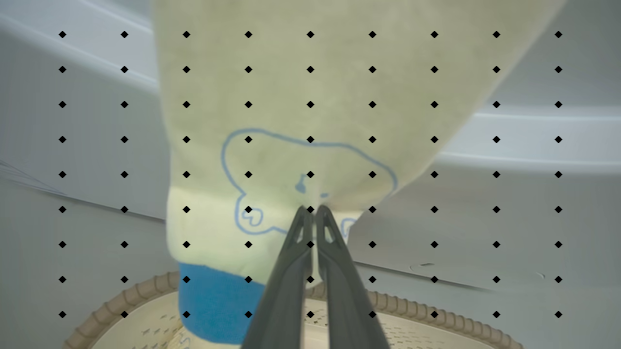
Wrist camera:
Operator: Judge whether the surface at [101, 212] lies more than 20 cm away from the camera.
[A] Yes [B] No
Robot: A
